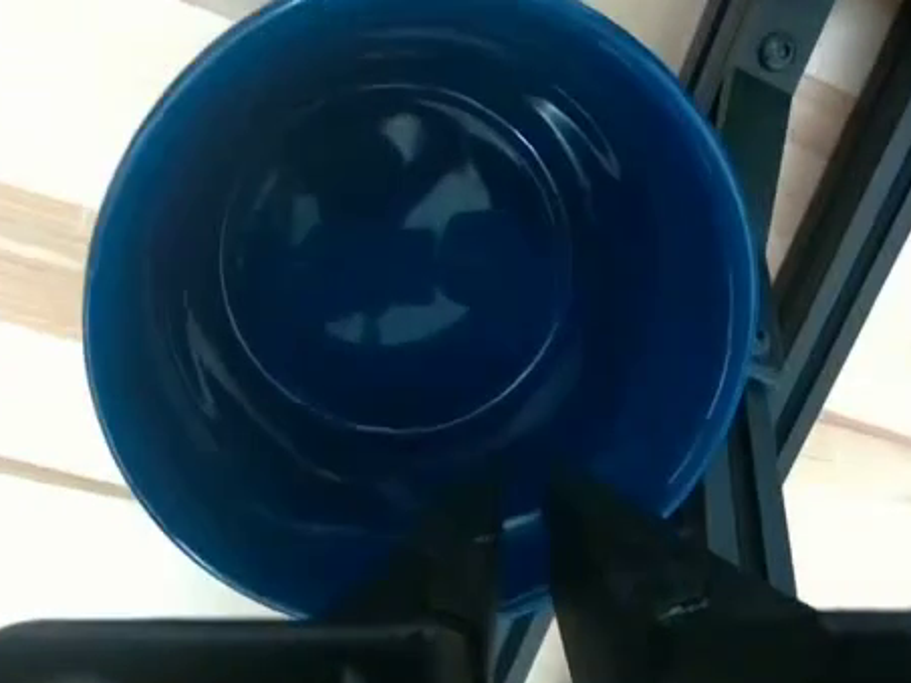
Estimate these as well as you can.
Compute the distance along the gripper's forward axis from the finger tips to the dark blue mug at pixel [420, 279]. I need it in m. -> 0.061m
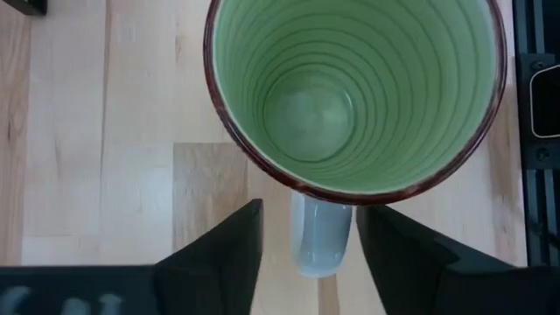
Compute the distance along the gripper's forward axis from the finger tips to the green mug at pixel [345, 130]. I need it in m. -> 0.067m
